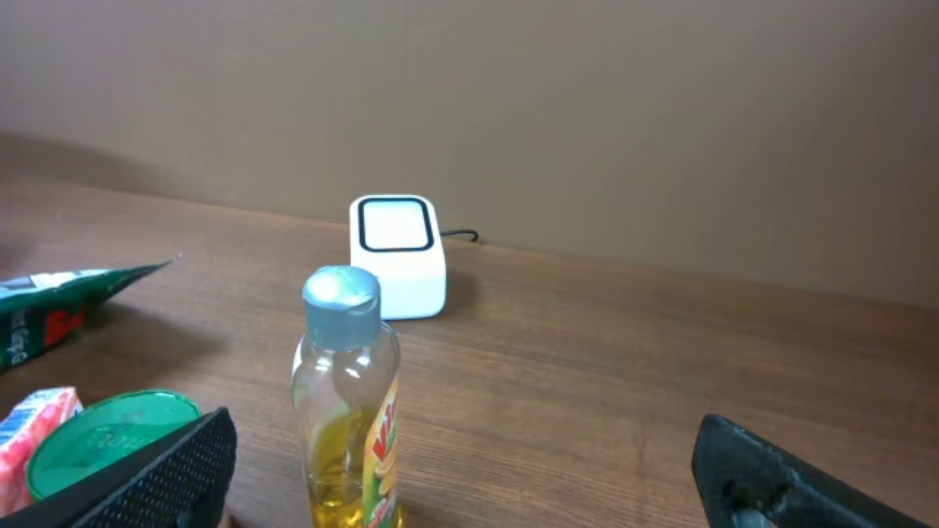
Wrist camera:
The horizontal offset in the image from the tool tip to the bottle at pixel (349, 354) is 4.8 cm to the left.
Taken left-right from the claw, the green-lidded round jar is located 15.6 cm to the left.
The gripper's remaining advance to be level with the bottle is 9.1 cm.
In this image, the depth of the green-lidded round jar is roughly 22.5 cm.
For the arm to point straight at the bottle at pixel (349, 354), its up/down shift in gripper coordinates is 4.5 cm down.
